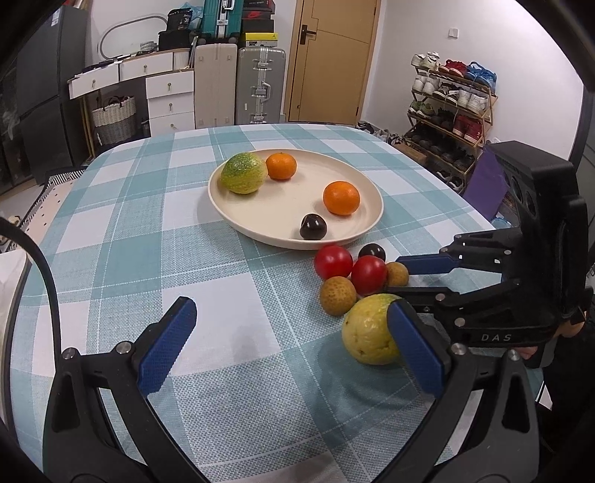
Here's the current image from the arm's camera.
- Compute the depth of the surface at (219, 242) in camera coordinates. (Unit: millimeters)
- Somewhere near 237 mm.
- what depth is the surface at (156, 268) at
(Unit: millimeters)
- 198 mm.
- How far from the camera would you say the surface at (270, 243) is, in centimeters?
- I'd say 21.8 cm.
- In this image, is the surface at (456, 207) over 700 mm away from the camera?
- No.
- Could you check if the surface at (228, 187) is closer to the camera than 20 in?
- Yes.
